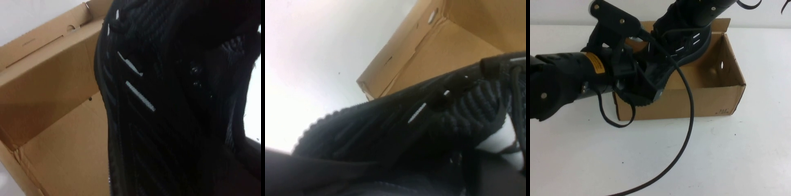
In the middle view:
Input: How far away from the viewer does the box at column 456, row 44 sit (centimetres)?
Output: About 44.0 cm
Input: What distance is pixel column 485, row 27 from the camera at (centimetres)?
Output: About 40.7 cm
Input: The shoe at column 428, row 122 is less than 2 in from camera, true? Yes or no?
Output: No
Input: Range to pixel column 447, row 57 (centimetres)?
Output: About 43.6 cm
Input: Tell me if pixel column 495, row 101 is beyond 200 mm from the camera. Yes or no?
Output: No
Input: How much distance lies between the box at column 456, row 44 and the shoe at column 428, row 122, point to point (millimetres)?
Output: About 346 mm
